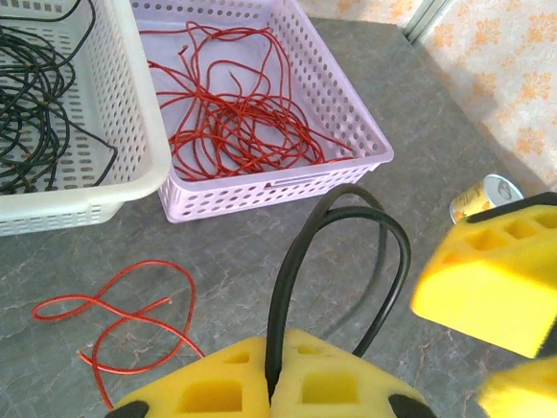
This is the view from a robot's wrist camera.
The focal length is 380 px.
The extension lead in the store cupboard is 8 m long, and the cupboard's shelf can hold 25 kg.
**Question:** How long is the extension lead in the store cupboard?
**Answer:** The extension lead is 8 m long.

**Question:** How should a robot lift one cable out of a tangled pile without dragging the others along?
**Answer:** Grip one strand and pull slowly

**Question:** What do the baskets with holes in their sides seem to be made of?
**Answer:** Plastic

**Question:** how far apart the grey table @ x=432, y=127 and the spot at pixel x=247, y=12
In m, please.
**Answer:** 0.353 metres.

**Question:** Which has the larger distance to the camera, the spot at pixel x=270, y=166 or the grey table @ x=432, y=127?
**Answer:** The grey table @ x=432, y=127.

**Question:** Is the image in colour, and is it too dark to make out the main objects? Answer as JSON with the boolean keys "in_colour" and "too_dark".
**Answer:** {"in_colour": true, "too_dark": false}

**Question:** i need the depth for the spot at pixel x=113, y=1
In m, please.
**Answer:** 0.354 metres.

